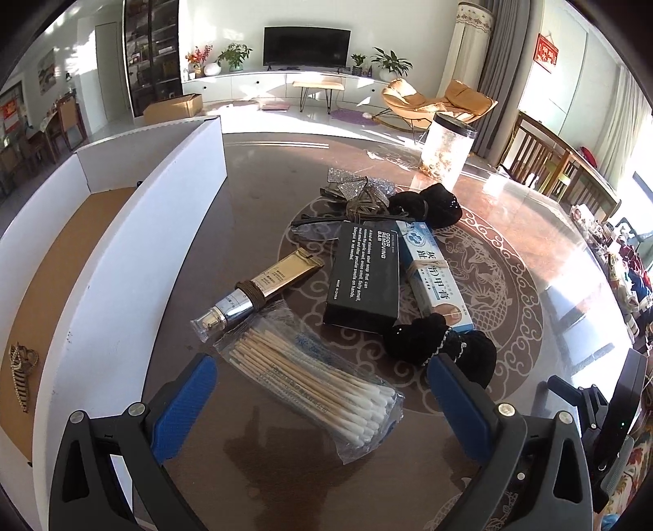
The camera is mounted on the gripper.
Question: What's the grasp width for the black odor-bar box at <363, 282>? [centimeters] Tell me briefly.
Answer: About 5.8 cm across.

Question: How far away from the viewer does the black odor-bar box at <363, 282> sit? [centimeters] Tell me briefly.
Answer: The black odor-bar box at <363, 282> sits about 20.5 cm away.

